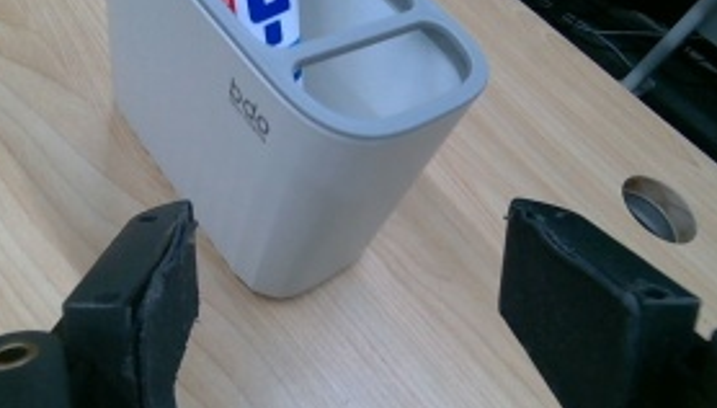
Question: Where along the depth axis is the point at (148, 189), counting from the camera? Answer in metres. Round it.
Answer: It's roughly 0.25 metres from the lens.

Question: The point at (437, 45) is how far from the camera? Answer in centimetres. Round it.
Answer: Close to 19 centimetres.

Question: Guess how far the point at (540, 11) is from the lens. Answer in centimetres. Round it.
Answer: Maybe 192 centimetres.

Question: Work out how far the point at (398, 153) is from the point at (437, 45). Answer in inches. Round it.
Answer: Roughly 2 inches in a straight line.

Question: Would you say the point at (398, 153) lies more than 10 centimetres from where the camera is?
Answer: Yes.

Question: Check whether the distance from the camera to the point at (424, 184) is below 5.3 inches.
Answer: No.

